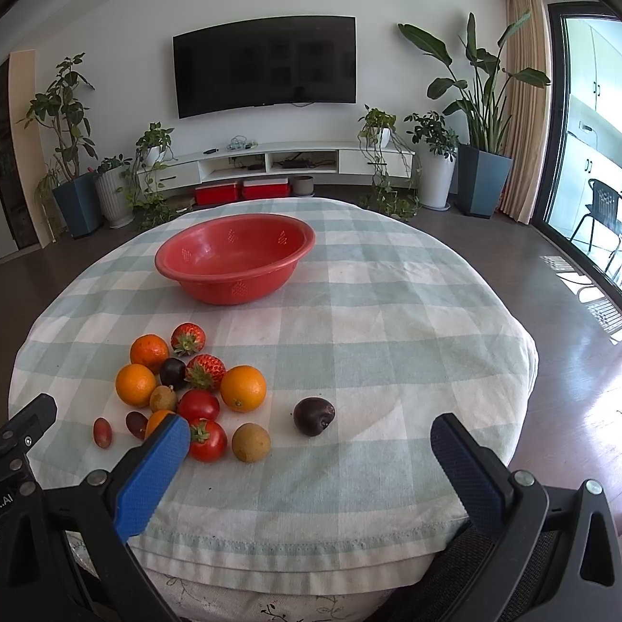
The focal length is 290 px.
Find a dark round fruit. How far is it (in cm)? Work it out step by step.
Pixel: (314, 413)
Edges: (298, 429), (327, 400)
Size in pixels = sqrt((327 - 298)^2 + (429 - 400)^2) = 41 px
Actual size ≈ 3.0 cm
Depth = focal length * actual size / size in pixels = 290 * 3.0 / 41 = 21.2 cm
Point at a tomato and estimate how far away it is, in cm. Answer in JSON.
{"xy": [208, 437], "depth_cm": 17.8}
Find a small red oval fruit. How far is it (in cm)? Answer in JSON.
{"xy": [102, 428], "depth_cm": 19.1}
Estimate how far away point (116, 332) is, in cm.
30.0
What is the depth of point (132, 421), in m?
0.199
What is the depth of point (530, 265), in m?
1.395
